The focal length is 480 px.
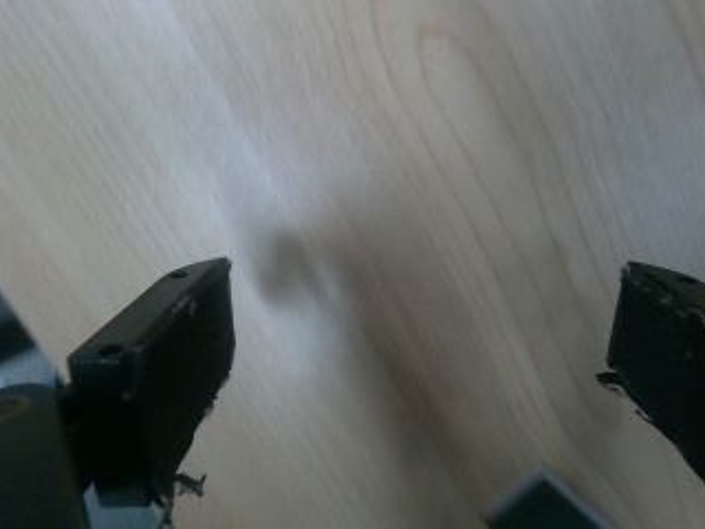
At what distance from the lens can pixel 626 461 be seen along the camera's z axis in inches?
4.89

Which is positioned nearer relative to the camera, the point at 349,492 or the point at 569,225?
the point at 569,225

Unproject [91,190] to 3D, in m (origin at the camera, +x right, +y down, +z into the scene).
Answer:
(-0.066, -0.019, 0.123)

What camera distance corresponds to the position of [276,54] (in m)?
0.111

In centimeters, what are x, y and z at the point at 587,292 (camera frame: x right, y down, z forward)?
(5.8, 0.7, 11.5)

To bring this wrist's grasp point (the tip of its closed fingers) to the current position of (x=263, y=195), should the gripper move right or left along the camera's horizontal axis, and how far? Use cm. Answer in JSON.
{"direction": "left", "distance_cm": 3.6}

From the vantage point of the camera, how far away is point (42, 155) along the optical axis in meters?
0.123

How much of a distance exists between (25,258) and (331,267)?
8.2 cm

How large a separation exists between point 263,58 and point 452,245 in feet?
0.205

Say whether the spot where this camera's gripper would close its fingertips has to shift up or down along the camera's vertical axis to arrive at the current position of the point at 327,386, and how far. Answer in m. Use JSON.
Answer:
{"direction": "down", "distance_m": 0.026}

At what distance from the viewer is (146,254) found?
0.126m

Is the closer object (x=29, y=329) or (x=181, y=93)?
(x=181, y=93)

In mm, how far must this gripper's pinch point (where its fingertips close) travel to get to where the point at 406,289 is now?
8

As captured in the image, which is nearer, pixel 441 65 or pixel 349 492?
pixel 441 65

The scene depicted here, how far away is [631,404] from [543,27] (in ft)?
0.312

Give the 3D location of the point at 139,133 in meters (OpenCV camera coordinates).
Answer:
(-0.052, -0.032, 0.119)

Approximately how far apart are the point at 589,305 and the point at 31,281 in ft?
0.478

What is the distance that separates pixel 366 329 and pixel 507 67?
0.071m

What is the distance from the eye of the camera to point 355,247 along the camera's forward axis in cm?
11.9

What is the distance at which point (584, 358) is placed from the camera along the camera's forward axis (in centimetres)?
11.9

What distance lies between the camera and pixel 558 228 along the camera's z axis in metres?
0.112

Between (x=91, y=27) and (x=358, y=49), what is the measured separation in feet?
0.206

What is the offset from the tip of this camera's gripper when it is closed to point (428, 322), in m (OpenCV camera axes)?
(0.006, 0.008, 0.010)

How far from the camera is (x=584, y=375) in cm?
12.0

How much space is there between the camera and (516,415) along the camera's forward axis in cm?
12.5
